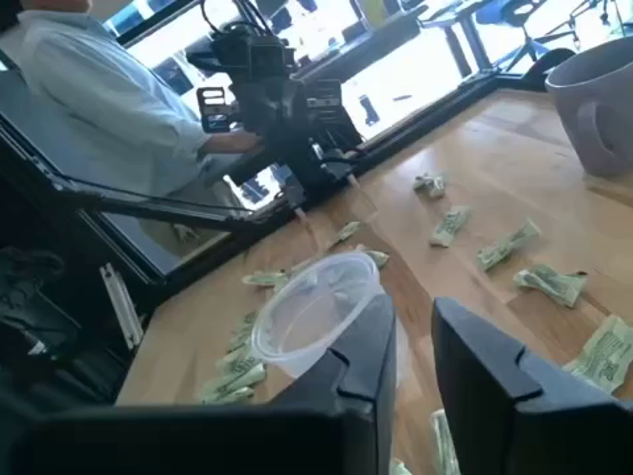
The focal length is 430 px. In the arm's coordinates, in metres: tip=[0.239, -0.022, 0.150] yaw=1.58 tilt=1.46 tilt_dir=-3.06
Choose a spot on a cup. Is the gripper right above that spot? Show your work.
Cup: at (603, 85)
Where the gripper would land: below the picture
Error right in the picture ≈ 0.152 m
Error up in the picture ≈ 0.269 m
Picture right, in the arm's axes = (cos(yaw), sin(yaw)) = (cos(1.58), sin(1.58)) = (-0.009, 1.000)
Picture up, in the arm's axes = (-sin(yaw), cos(yaw)) = (-1.000, -0.009)
Move = error right · picture right + error up · picture up = 0.152 · (-0.009, 1.000) + 0.269 · (-1.000, -0.009) = (-0.270, 0.150) m
New position = tip + move = (0.239, -0.022) + (-0.270, 0.150) = (-0.031, 0.128) m
Distance to move = √((-0.270)² + 0.150²) = 0.309 m
Lined up (within 0.02 m)? 0.309 ≥ 0.02, so no
